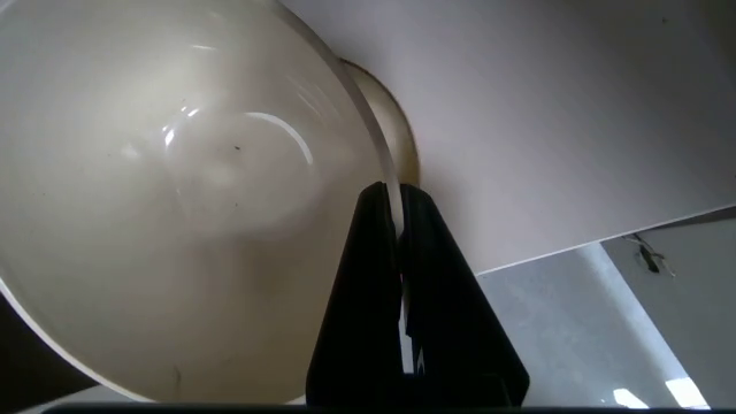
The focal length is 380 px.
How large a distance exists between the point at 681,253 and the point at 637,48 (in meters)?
0.160

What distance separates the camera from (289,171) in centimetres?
17.6

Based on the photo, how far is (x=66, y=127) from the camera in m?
0.150

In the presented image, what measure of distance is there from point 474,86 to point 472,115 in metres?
0.015

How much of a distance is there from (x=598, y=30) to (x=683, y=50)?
0.034 metres

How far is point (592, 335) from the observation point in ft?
1.629

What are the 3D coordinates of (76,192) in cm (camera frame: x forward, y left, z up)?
(15.8, 12.2, 0.6)

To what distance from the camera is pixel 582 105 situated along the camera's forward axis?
0.170 m

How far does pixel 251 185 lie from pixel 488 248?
0.117 meters

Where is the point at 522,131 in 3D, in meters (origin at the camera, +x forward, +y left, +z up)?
(0.178, -0.075, 0.035)

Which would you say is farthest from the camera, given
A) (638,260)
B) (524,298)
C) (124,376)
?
(524,298)

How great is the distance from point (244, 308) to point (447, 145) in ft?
0.411

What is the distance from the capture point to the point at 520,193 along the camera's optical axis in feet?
0.574

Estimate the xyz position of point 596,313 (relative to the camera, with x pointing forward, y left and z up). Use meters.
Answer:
(0.498, -0.309, -0.143)

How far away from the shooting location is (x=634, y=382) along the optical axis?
476mm

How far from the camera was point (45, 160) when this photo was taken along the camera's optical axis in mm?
149

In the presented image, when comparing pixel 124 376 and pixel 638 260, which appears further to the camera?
pixel 638 260

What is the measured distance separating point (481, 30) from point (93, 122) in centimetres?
18.4

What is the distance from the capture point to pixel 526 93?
0.587 feet

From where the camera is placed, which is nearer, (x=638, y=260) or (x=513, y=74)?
(x=513, y=74)

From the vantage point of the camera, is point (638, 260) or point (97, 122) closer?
point (97, 122)

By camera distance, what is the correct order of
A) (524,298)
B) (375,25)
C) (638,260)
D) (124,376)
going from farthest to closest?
(524,298) → (638,260) → (375,25) → (124,376)

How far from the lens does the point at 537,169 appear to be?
17.3cm
